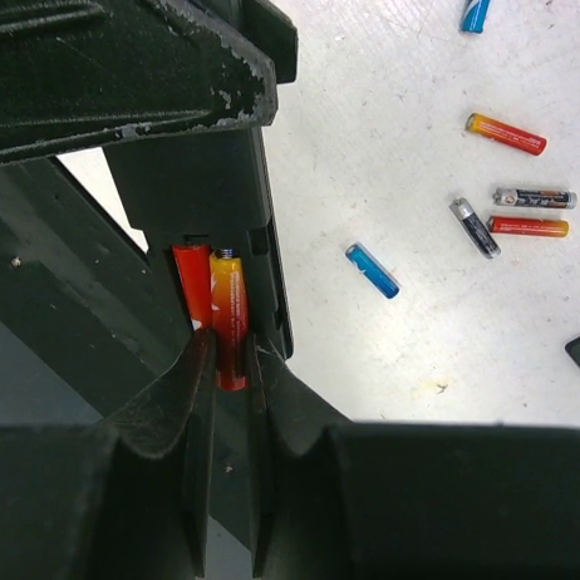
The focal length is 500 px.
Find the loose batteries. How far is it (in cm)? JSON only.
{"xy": [506, 133], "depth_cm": 27.0}
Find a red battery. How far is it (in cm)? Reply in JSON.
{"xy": [190, 290], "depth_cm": 14.0}
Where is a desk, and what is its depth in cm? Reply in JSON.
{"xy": [406, 91], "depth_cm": 27.7}
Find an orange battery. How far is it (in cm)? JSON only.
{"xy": [227, 314], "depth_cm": 14.0}
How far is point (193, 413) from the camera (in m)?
0.082
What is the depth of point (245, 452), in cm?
41.9
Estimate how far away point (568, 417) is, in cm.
35.8
